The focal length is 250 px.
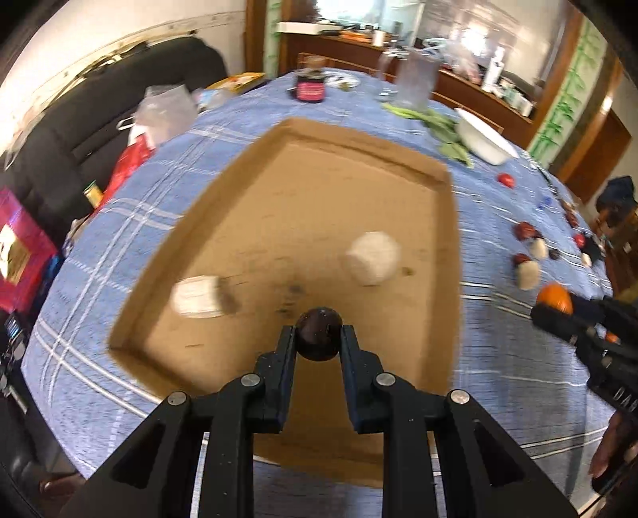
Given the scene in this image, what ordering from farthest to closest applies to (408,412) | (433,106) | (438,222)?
(433,106) → (438,222) → (408,412)

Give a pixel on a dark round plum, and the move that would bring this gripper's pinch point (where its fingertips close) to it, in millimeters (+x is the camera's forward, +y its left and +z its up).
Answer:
[319,334], offset (-18, -1, 4)

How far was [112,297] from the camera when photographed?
0.150 m

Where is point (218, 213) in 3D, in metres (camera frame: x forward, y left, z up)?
(0.199, 0.088, 0.048)

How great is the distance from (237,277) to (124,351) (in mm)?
103

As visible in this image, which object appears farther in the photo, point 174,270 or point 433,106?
point 433,106

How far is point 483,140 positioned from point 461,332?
0.351 m

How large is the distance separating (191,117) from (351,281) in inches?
29.98

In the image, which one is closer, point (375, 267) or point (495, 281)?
point (375, 267)

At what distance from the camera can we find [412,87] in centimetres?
35.3

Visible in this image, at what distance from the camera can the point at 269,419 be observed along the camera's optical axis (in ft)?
0.213

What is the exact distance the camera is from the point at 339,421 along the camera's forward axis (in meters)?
0.136

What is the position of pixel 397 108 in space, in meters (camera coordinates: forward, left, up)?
(0.388, -0.155, 0.312)

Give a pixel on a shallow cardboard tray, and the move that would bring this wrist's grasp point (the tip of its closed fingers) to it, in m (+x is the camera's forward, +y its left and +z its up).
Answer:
[278,191], offset (0.102, 0.039, 0.111)

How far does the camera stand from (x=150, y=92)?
50.3cm

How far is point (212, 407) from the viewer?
0.067 meters

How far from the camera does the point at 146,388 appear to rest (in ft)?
0.316

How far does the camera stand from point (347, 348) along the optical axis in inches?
3.95

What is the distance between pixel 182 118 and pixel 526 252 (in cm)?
87.1
